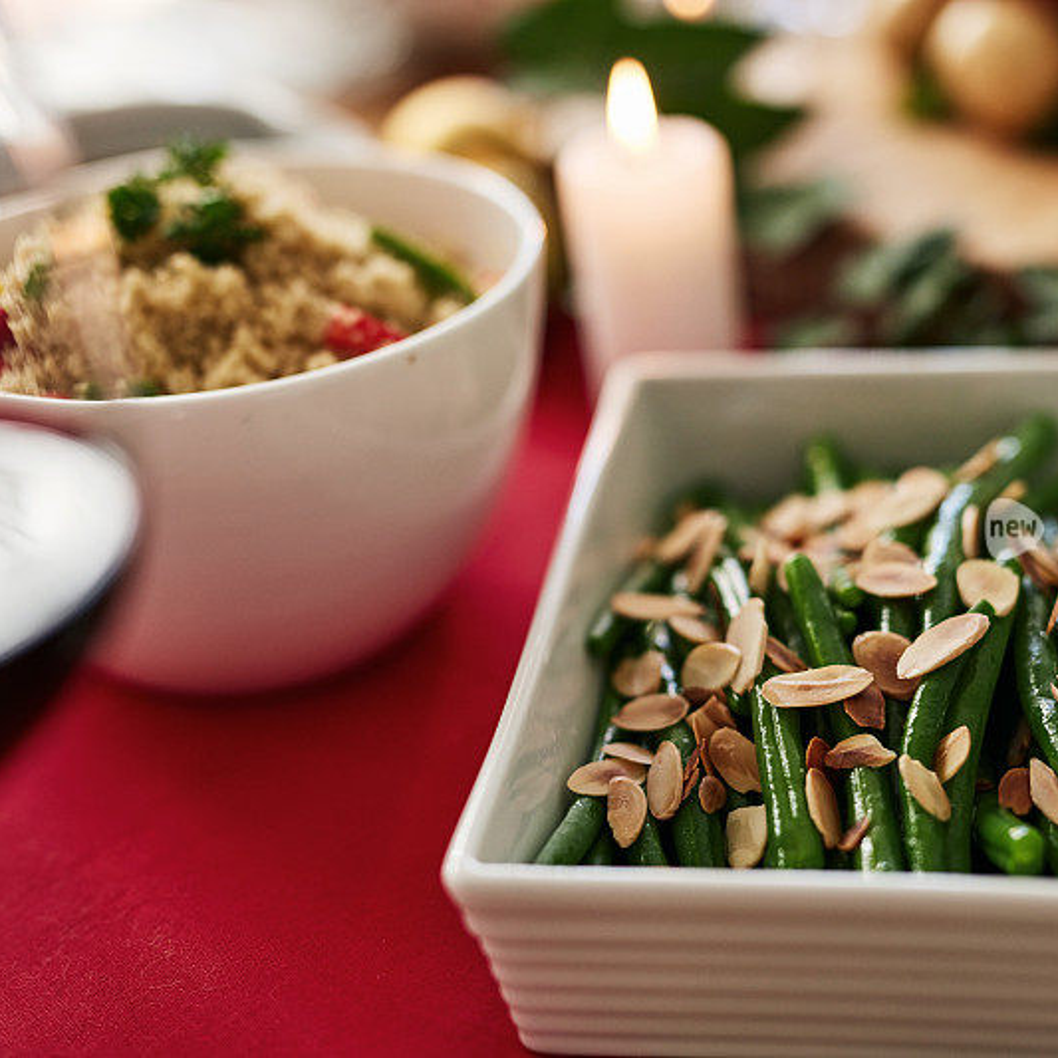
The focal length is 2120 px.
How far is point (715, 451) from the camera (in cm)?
61.8
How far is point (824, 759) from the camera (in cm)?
47.2
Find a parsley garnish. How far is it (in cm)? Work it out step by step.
Pixel: (213, 229)
Endpoints: (169, 227), (264, 233)
Size in pixels = √((264 − 169)² + (233 − 227)²) = 95 px
Actual size ≈ 2.4 cm
Distance from the camera = focal length × actual size / size in pixels = 2120 × 2.4 / 95 = 53.6 cm
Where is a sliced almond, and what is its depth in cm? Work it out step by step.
Pixel: (816, 685)
Endpoints: (765, 695), (872, 677)
Size in pixels = √((872 − 765)² + (695 − 677)²) = 109 px
Actual size ≈ 2.5 cm
Distance from the camera = focal length × actual size / size in pixels = 2120 × 2.5 / 109 = 48.6 cm
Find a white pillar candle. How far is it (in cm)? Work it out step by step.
Pixel: (648, 231)
Endpoints: (632, 60), (663, 350)
Size in pixels = √((663 − 632)² + (350 − 60)²) = 292 px
Actual size ≈ 9.7 cm
Distance from the camera = focal length × actual size / size in pixels = 2120 × 9.7 / 292 = 70.4 cm
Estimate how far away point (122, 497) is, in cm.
40.0
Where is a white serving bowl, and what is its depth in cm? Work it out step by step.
Pixel: (830, 918)
Endpoints: (759, 1055), (925, 358)
Size in pixels = √((925 − 759)² + (1055 − 358)²) = 716 px
Actual size ≈ 14.8 cm
Distance from the camera = focal length × actual size / size in pixels = 2120 × 14.8 / 716 = 43.8 cm
